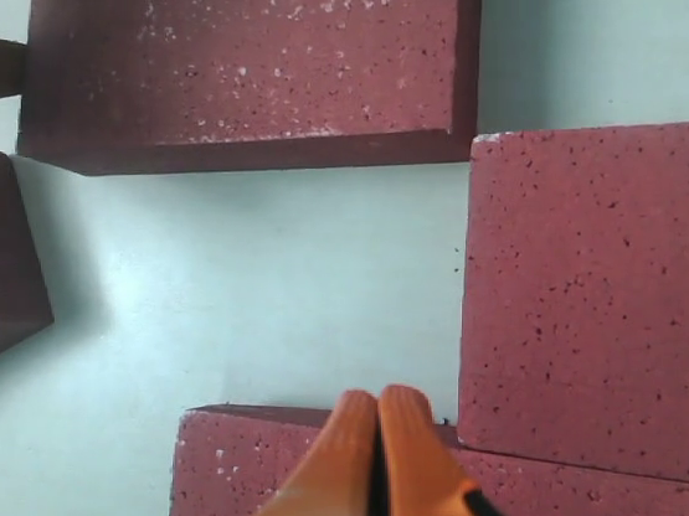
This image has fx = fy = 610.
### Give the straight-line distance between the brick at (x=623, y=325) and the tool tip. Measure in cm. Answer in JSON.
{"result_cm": 12}

